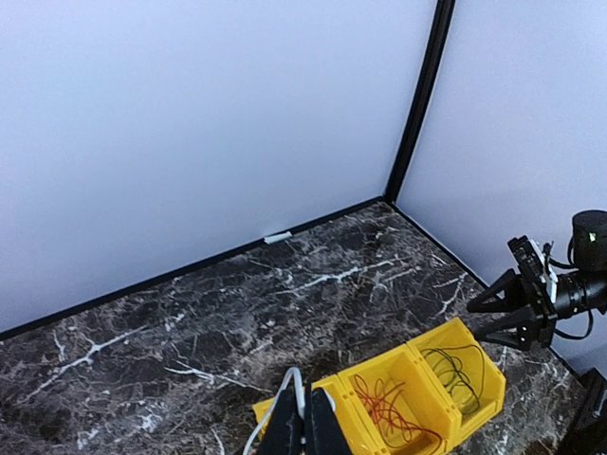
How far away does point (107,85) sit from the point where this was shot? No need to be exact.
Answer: 35cm.
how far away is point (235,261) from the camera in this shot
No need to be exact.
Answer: 64cm.
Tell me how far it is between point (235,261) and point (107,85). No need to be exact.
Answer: 40cm.
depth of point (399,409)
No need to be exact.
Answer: 43cm.
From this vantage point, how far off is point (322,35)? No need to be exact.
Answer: 49cm.
